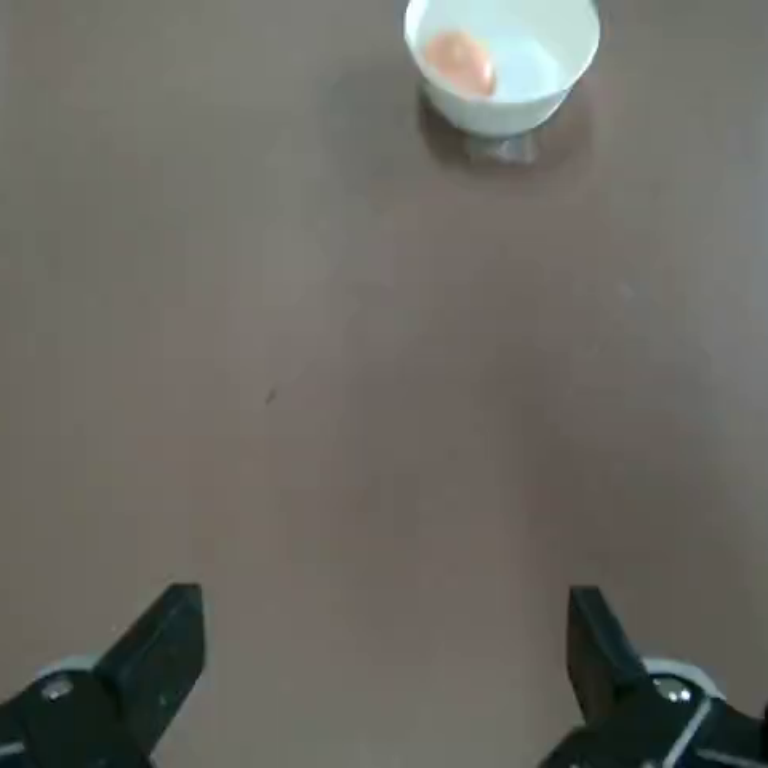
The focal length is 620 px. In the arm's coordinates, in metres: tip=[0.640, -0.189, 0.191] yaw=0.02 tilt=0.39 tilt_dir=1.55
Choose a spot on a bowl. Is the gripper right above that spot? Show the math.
Bowl: pixel (503, 64)
Spot straight below the gripper: (406, 576)
Offset right in the image ≈ 0.060 m
Offset up in the image ≈ 0.323 m
Image right, in the arm's axes = (cos(yaw), sin(yaw)) = (cos(0.02), sin(0.02)) = (1.000, 0.020)
Image up, in the arm's axes = (-sin(yaw), cos(yaw)) = (-0.020, 1.000)
Move = offset right · image right + offset up · image up = 0.060 · (1.000, 0.020) + 0.323 · (-0.020, 1.000) = (0.054, 0.324) m
Target = tip + move = (0.640, -0.189) + (0.054, 0.324) = (0.694, 0.135) m
Distance to move = √(0.054² + 0.324²) = 0.328 m
Lined up (within 0.02 m)? 0.328 ≥ 0.02, so no
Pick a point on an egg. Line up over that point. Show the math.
Egg: pixel (463, 61)
Spot straight below the gripper: (406, 576)
Offset right in the image ≈ 0.032 m
Offset up in the image ≈ 0.309 m
Image right, in the arm's axes = (cos(yaw), sin(yaw)) = (cos(0.02), sin(0.02)) = (1.000, 0.020)
Image up, in the arm's axes = (-sin(yaw), cos(yaw)) = (-0.020, 1.000)
Move = offset right · image right + offset up · image up = 0.032 · (1.000, 0.020) + 0.309 · (-0.020, 1.000) = (0.026, 0.310) m
Target = tip + move = (0.640, -0.189) + (0.026, 0.310) = (0.666, 0.121) m
Distance to move = √(0.026² + 0.310²) = 0.311 m
Lined up before the move (within 0.02 m)? 0.311 ≥ 0.02, so no
